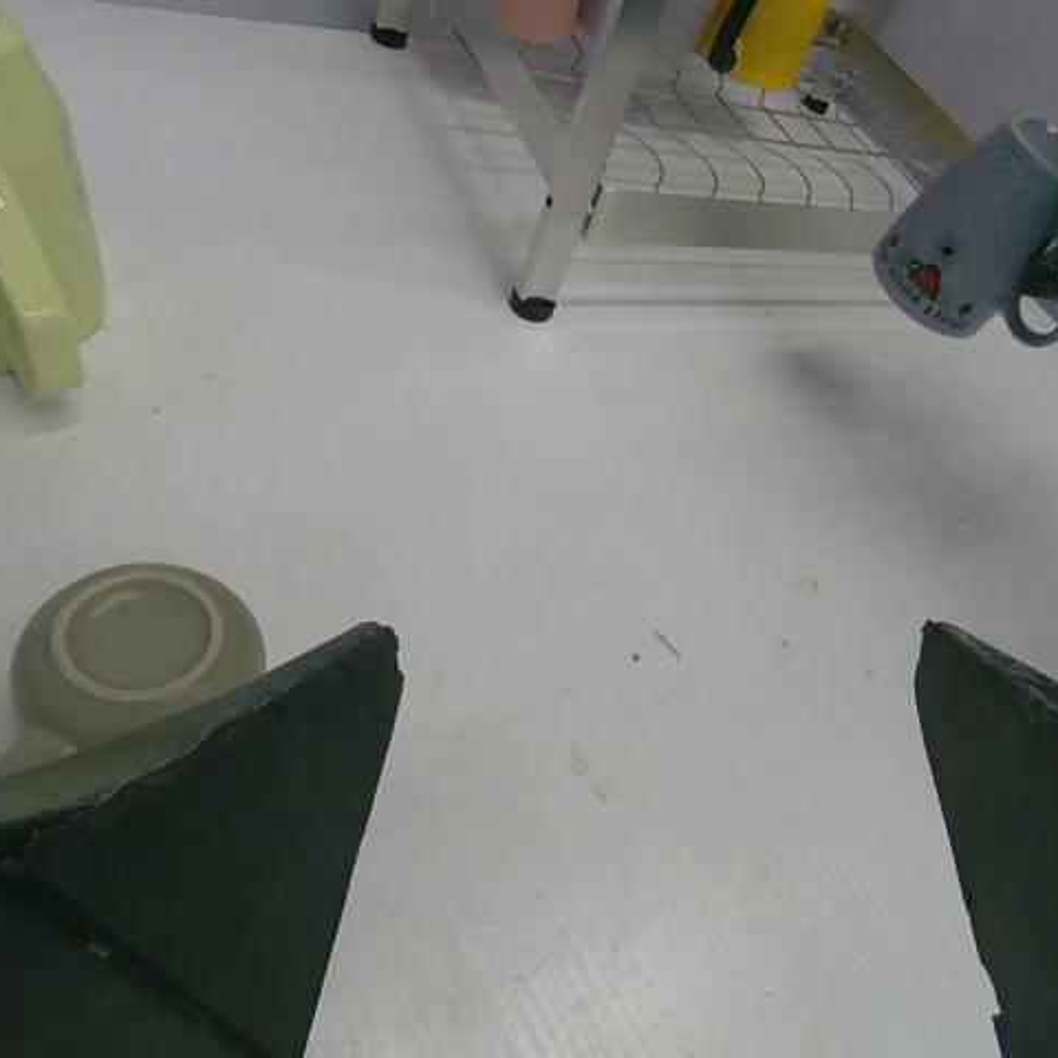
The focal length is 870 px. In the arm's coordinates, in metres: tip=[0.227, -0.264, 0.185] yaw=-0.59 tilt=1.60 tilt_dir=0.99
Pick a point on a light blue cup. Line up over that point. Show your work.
Light blue cup: at (951, 263)
Where the gripper would land: (454, 923)
Offset right in the picture ≈ 0.160 m
Offset up in the picture ≈ 0.283 m
Picture right, in the arm's axes = (cos(yaw), sin(yaw)) = (cos(-0.59), sin(-0.59)) = (0.831, -0.556)
Picture up, in the arm's axes = (-sin(yaw), cos(yaw)) = (0.556, 0.831)
Move = offset right × picture right + offset up × picture up = 0.160 × (0.831, -0.556) + 0.283 × (0.556, 0.831) = (0.290, 0.146) m
New position = tip + move = (0.227, -0.264) + (0.290, 0.146) = (0.517, -0.118) m
Distance to move = √(0.290² + 0.146²) = 0.325 m
Lined up to begin with (within 0.02 m)? 0.325 ≥ 0.02, so no
